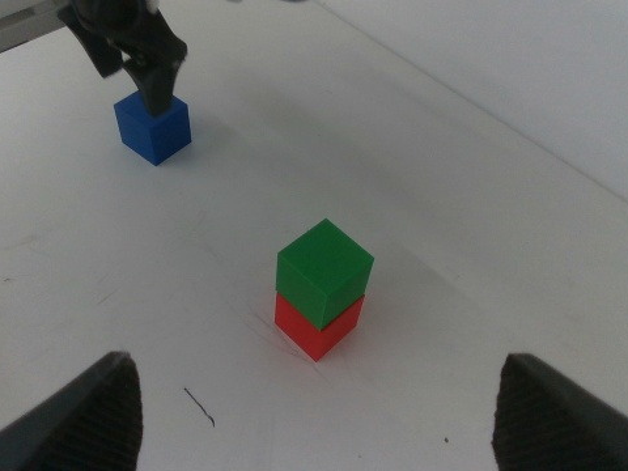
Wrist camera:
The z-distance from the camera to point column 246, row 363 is 478 millimeters.
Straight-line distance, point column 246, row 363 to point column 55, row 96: 375 millimeters.
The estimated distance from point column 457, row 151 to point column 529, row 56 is 124 millimeters.
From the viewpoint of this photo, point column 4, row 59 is 661 millimeters away.
